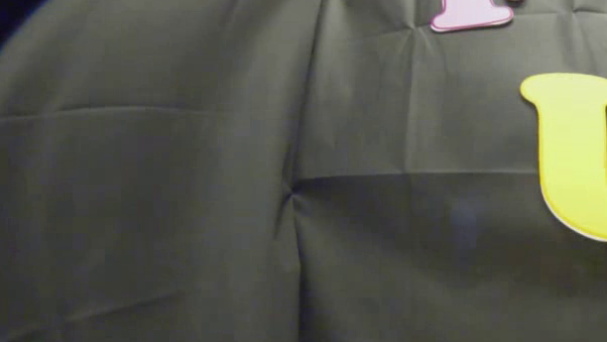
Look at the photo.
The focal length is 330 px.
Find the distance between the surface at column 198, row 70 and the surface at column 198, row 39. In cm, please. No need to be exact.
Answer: About 9cm.
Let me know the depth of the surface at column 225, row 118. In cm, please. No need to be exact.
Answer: About 72cm.
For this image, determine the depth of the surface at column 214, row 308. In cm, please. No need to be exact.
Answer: About 62cm.
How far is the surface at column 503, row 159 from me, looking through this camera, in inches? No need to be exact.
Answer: About 19in.
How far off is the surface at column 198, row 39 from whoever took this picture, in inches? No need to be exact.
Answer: About 27in.
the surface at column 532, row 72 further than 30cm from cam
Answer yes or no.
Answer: Yes.
